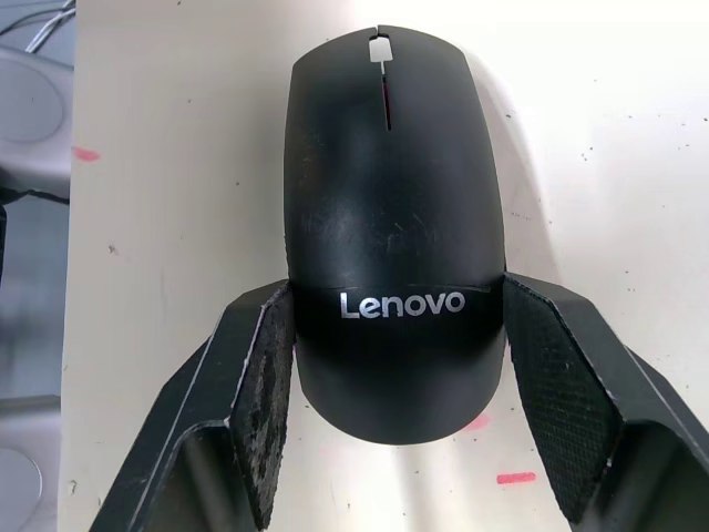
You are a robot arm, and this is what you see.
Which is at less depth: the spot at pixel x=574, y=237 or the spot at pixel x=353, y=73? Answer in a sentence.
Of the two, the spot at pixel x=574, y=237 and the spot at pixel x=353, y=73, the one nearest the camera is the spot at pixel x=353, y=73.

What depth does the camera see the assembled Lenovo mouse @ x=388, y=222 at? Report lengths in cm. Answer in a sentence.
Seen from the camera, the assembled Lenovo mouse @ x=388, y=222 lies at a depth of 9.4 centimeters.

Identify whichever of the spot at pixel x=558, y=154 and the spot at pixel x=343, y=121 lies farther from the camera. Answer in a sentence.
Comparing the spot at pixel x=343, y=121 and the spot at pixel x=558, y=154, the more distant object is the spot at pixel x=558, y=154.

Give the 3D distance separating the spot at pixel x=286, y=202 and the spot at pixel x=558, y=154. Report lengths in cm. Answer in a sentence.
The Euclidean distance from the spot at pixel x=286, y=202 to the spot at pixel x=558, y=154 measures 9.8 centimeters.

What distance is the spot at pixel x=406, y=264 from the camera at? Report lengths in cm. Answer in a sentence.
In this image, the depth of the spot at pixel x=406, y=264 is roughly 9.2 centimeters.

